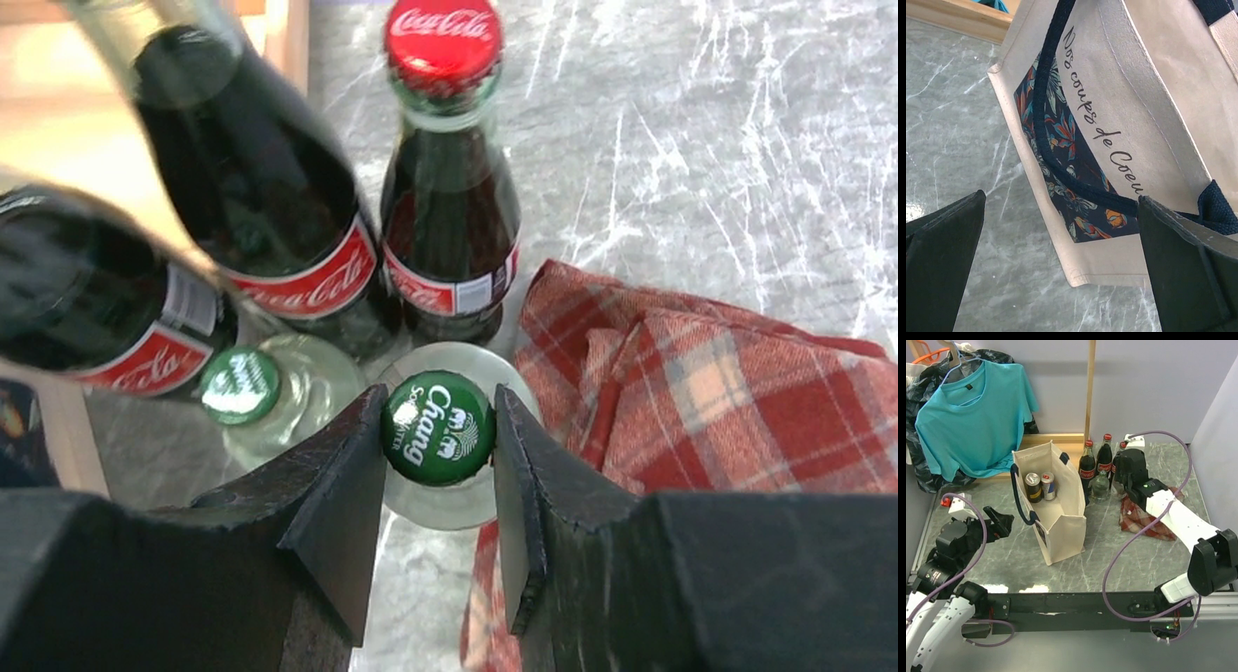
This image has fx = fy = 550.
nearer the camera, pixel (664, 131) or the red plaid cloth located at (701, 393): The red plaid cloth located at (701, 393).
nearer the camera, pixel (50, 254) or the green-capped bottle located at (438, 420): The green-capped bottle located at (438, 420).
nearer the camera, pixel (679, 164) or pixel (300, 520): Pixel (300, 520).
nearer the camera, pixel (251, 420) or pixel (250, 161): Pixel (250, 161).
